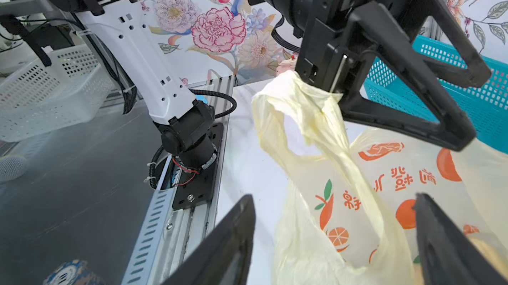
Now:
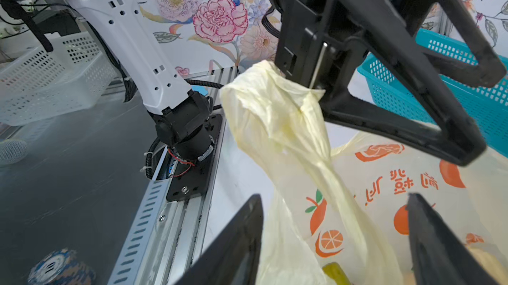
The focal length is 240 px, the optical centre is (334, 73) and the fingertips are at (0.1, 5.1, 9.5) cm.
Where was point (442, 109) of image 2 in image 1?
[440, 106]
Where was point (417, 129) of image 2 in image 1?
[420, 123]
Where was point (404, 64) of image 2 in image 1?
[409, 70]
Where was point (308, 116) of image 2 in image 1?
[329, 115]
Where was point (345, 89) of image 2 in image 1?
[357, 93]
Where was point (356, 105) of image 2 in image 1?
[368, 106]
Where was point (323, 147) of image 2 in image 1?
[343, 141]
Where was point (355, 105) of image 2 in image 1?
[367, 106]
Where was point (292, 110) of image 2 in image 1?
[316, 111]
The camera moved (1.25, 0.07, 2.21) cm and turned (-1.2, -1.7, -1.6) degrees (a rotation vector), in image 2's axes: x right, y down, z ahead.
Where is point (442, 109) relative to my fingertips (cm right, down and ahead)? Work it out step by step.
Same point in image 1: (440, 106)
Lens distortion: small
Without the rotation = (440, 106) rotated by (1.2, 1.7, 1.6) degrees = (447, 104)
Disparity in x = 447 − 442 = 5 px, too small to triangulate
Estimated depth ≈ 9.1 cm
Right of the camera = (x − centre x) × depth / focal length = (442 − 334) × 9.1 / 240 = 4.1 cm
Down from the camera = (y − centre y) × depth / focal length = (109 − 73) × 9.1 / 240 = 1.4 cm
From the fingertips = (right, down, depth) − fingertips = (4.1, 1.4, 9.1) − (0.1, 5.1, 9.5) = (4.0, -3.7, -0.4) cm
Would the fingertips close on that exact spot? no
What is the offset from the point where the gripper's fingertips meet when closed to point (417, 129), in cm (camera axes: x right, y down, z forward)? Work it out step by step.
Same point in image 1: (420, 123)
Lens distortion: small
Without the rotation = (420, 123) rotated by (1.2, 1.7, 1.6) degrees = (426, 121)
Disparity in x = 426 − 417 = 9 px, too small to triangulate
Estimated depth ≈ 10.3 cm
Right of the camera = (x − centre x) × depth / focal length = (417 − 334) × 10.3 / 240 = 3.6 cm
Down from the camera = (y − centre y) × depth / focal length = (129 − 73) × 10.3 / 240 = 2.4 cm
From the fingertips = (right, down, depth) − fingertips = (3.6, 2.4, 10.3) − (0.1, 5.1, 9.5) = (3.5, -2.7, 0.8) cm
Would the fingertips close on that exact spot? no
